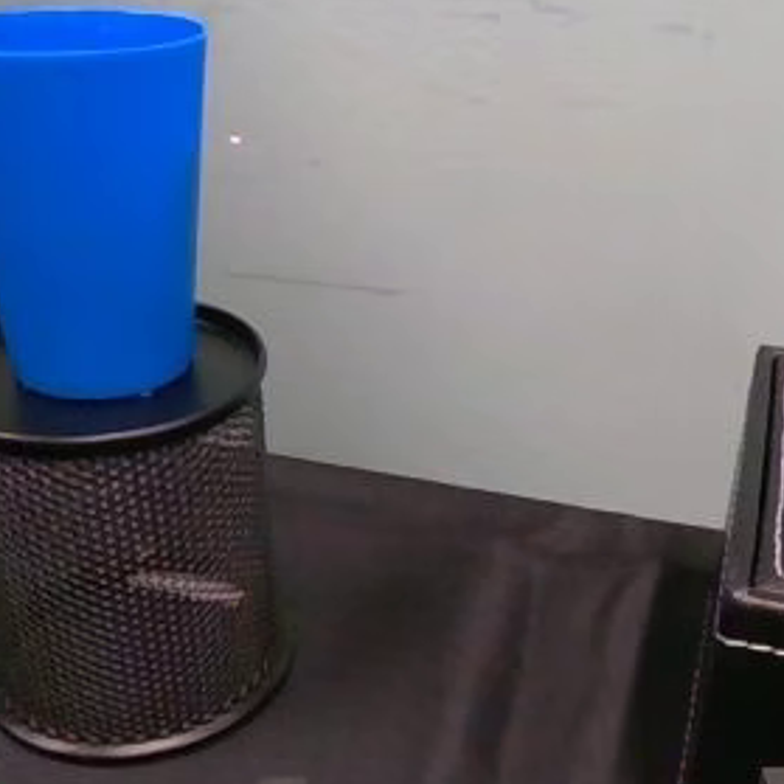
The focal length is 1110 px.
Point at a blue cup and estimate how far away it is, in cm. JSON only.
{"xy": [71, 108], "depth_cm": 22.0}
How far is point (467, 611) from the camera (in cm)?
35.4
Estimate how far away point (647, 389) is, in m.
0.714
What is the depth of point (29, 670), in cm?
27.5
